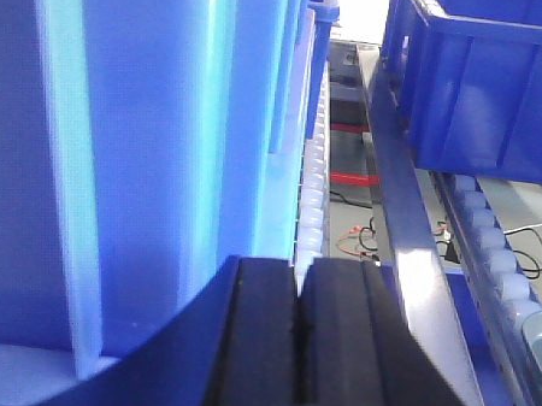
- Find the distance between point (200, 89) and the camera.
- Roughly 5.6 inches
- Find the distance between point (199, 324) and the camera.
- Roughly 3.6 inches
- Find the distance between point (171, 263) and the camera.
- Roughly 6.6 inches
- Find the distance between point (446, 198) and the camera.
- Roughly 25.9 inches
- Find the distance between point (249, 24) and the camera.
- Roughly 6.5 inches
- Find the distance between point (225, 103) and the camera.
- Roughly 6.5 inches
- Point (17, 71) is how far from the camera?
- Roughly 5.6 inches
- Checking: how far is point (199, 324) from point (446, 198)?
- Roughly 23.7 inches
